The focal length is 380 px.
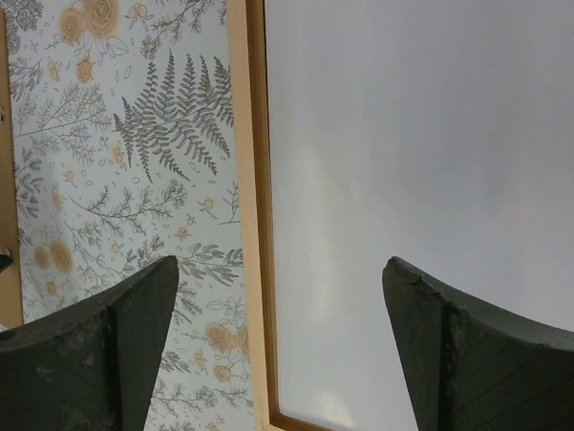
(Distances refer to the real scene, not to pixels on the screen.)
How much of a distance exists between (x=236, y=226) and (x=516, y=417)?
249 millimetres

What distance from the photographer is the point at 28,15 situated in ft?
1.165

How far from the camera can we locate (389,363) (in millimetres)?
267

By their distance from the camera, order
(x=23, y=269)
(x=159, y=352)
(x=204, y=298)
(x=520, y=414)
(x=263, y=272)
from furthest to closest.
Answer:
(x=23, y=269)
(x=204, y=298)
(x=263, y=272)
(x=159, y=352)
(x=520, y=414)

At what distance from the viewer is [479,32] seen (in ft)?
0.656

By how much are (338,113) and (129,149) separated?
0.198 metres

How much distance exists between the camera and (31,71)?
1.219ft

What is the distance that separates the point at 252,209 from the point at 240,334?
123mm

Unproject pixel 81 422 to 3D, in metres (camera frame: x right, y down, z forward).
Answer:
(-0.044, 0.044, 0.078)

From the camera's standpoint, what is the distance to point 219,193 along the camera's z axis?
301mm

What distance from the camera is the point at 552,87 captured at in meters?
0.191

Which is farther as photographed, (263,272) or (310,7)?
(263,272)

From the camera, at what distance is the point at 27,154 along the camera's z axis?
40.7 cm

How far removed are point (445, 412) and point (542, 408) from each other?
38mm

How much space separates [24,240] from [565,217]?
53.2cm

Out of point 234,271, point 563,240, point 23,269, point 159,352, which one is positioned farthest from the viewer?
point 23,269

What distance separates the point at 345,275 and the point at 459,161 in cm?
10.7

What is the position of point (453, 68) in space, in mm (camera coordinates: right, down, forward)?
(93, -82, 209)

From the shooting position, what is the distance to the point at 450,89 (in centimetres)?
21.2

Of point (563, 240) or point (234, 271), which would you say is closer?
point (563, 240)

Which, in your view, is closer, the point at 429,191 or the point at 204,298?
the point at 429,191

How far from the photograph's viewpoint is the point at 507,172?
0.208 meters

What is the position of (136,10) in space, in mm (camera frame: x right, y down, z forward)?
(-120, -163, 297)
